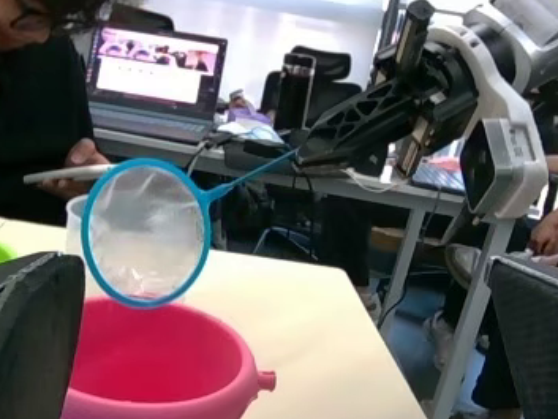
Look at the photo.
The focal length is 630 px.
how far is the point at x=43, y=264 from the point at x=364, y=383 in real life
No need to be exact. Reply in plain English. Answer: ~46 centimetres
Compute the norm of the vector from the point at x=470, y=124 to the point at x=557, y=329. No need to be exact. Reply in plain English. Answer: They're about 30 centimetres apart.
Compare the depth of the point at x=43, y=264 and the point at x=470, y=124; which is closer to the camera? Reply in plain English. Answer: The point at x=43, y=264.
